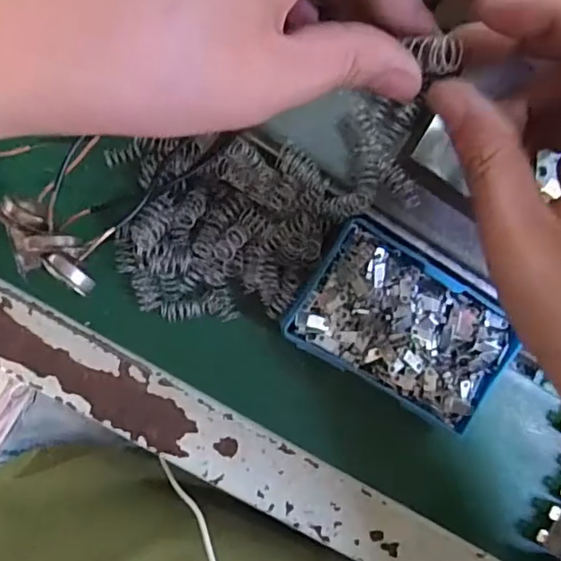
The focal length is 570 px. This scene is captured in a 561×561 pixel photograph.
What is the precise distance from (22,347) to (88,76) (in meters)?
0.200

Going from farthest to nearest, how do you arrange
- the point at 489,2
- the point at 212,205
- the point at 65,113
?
the point at 212,205, the point at 489,2, the point at 65,113

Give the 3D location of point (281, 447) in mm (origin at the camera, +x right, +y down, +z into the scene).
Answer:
(1, 91, 313)

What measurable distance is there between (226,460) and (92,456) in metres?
0.117

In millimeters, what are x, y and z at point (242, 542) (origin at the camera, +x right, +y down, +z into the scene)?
(-21, 147, 321)

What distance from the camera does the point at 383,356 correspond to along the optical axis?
302mm

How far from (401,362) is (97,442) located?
0.224 metres

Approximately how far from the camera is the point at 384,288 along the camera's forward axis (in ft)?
0.984

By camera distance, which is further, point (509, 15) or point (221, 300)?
point (221, 300)

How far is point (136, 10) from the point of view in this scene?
12.3 cm

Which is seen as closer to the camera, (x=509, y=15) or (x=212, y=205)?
(x=509, y=15)

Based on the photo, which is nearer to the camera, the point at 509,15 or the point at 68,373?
the point at 509,15

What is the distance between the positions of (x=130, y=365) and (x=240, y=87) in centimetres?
19.6

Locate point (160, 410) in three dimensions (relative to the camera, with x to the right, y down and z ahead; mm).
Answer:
(-64, 69, 303)

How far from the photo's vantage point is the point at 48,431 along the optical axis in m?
0.406

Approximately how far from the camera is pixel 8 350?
0.291m

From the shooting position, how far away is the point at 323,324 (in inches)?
11.63

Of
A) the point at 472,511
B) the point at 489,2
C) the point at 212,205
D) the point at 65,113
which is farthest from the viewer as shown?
the point at 472,511

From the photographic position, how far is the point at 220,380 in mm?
316

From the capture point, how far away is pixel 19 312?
290 millimetres

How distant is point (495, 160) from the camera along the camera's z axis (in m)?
0.175

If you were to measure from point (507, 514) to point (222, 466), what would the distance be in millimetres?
175

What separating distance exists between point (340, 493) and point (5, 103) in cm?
26.5
